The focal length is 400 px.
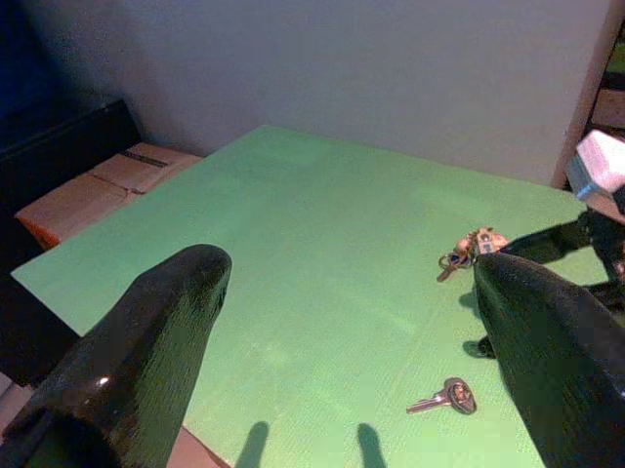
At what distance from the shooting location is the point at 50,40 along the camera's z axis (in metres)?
0.906

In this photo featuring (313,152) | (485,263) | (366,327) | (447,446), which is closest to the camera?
(485,263)

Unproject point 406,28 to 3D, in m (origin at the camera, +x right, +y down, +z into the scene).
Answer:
(0.108, -0.248, 0.475)

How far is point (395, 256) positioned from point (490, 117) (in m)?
0.220

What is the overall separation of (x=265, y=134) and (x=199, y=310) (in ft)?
2.065

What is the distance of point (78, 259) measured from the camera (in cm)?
46.6

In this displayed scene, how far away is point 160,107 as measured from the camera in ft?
2.776

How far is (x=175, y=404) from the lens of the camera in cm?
7.5

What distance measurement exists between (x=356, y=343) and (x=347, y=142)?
369 mm

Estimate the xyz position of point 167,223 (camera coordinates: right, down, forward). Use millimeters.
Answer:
(-190, -15, 507)

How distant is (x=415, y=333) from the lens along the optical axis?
1.143 feet

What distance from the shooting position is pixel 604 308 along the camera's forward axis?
70mm

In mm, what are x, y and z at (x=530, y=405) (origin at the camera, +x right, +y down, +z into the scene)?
(41, 33, 77)

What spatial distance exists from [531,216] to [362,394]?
0.953ft

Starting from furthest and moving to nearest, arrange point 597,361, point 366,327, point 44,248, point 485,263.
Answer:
1. point 44,248
2. point 366,327
3. point 485,263
4. point 597,361

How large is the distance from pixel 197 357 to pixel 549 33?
1.544 feet

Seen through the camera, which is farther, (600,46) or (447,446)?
(600,46)

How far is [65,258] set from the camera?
47.0cm

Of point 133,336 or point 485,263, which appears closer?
point 133,336

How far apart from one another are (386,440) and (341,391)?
0.049 metres

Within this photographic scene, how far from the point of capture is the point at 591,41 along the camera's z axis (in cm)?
38.7

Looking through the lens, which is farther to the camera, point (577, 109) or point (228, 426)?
point (577, 109)

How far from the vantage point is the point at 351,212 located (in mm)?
490
